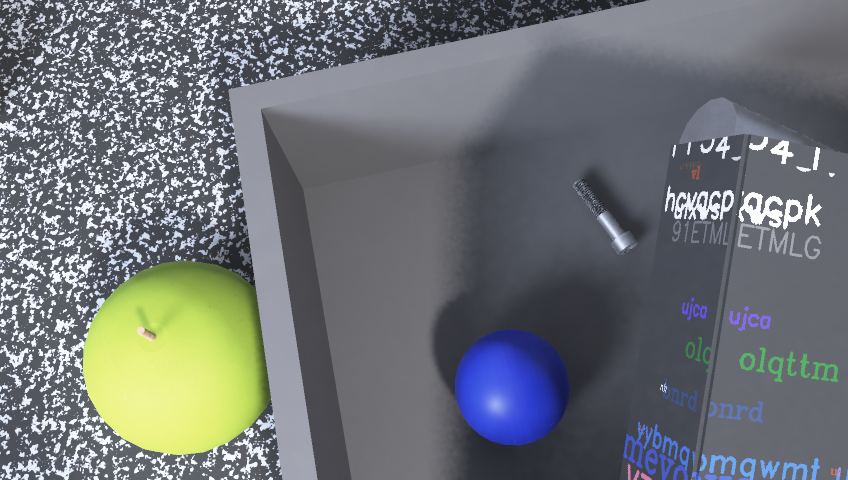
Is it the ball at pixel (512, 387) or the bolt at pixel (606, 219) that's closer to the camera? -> the ball
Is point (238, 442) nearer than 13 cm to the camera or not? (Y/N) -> N
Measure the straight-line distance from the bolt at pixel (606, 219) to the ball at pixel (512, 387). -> about 9.0 cm
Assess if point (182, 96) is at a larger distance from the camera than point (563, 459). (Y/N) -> Y
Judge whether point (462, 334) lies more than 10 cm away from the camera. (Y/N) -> Y
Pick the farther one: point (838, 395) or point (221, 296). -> point (221, 296)
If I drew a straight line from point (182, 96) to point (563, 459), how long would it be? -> about 22.9 cm
